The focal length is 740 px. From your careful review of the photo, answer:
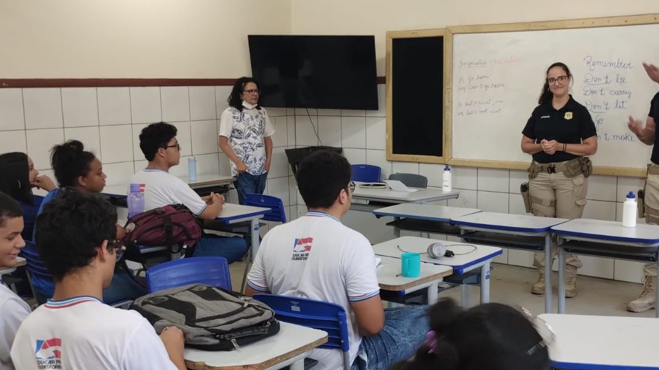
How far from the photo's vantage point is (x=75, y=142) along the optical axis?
182 inches

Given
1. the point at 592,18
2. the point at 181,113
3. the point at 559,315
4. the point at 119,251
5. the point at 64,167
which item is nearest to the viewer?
the point at 559,315

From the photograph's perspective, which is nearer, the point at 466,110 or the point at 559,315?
the point at 559,315

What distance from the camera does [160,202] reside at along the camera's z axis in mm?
4390

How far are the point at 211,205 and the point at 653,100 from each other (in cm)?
290

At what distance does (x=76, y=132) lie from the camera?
5.81 meters

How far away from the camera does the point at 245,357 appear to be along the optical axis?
7.01 ft

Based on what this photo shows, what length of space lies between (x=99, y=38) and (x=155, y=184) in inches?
84.3

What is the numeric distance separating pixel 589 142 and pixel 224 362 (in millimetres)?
3728

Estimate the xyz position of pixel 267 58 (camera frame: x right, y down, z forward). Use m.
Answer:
(-0.58, -1.19, 7.05)

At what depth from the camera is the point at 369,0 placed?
701cm

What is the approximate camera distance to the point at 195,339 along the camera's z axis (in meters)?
2.17

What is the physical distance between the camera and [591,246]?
4122 millimetres

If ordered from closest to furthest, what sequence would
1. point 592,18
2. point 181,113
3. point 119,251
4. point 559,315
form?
point 559,315 < point 119,251 < point 592,18 < point 181,113

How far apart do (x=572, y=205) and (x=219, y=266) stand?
3050 millimetres

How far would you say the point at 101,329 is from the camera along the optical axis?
6.00 ft

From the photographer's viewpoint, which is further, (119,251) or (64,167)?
(64,167)

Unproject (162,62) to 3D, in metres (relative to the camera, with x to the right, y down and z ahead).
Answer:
(-1.43, -1.04, 6.46)

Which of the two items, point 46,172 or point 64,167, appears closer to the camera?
point 64,167

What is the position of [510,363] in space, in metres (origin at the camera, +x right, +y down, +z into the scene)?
(0.33, 0.32, 1.31)

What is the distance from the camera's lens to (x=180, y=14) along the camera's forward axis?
658 cm

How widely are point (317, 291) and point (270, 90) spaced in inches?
183

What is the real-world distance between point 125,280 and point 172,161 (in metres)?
0.88
